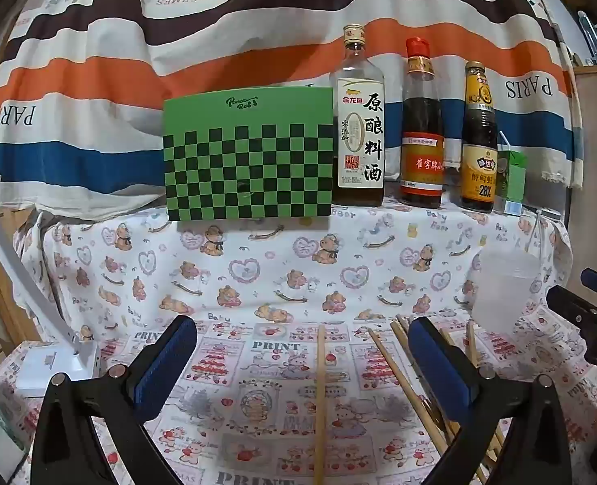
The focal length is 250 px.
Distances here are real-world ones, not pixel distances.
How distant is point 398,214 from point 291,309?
17.7cm

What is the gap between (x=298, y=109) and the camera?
0.703 ft

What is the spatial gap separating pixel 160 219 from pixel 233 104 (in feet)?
0.52

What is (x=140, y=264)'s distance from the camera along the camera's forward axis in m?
0.28

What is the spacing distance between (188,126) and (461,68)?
396 millimetres

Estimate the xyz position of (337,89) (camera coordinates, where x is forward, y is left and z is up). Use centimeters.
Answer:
(26.0, -4.7, 18.6)

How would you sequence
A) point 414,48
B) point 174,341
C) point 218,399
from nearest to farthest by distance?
point 174,341
point 218,399
point 414,48

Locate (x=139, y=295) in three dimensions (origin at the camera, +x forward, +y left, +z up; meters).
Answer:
(0.284, 0.217, -0.071)

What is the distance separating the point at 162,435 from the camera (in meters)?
0.14

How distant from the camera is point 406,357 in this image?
237 mm

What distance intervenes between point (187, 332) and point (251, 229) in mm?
187

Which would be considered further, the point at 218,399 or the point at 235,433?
the point at 218,399

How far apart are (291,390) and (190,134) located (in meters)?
0.27

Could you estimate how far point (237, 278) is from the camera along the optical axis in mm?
289

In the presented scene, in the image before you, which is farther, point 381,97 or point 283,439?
point 381,97

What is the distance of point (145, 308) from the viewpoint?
0.29 metres

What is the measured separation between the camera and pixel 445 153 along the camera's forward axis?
0.32 meters

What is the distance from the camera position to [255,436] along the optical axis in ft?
0.49

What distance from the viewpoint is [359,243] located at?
0.941 feet

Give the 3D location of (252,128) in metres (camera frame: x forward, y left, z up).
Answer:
(0.218, 0.044, 0.109)

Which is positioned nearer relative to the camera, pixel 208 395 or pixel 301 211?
pixel 208 395

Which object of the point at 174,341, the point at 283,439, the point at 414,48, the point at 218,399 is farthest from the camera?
the point at 414,48

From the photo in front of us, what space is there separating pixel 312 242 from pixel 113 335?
351mm
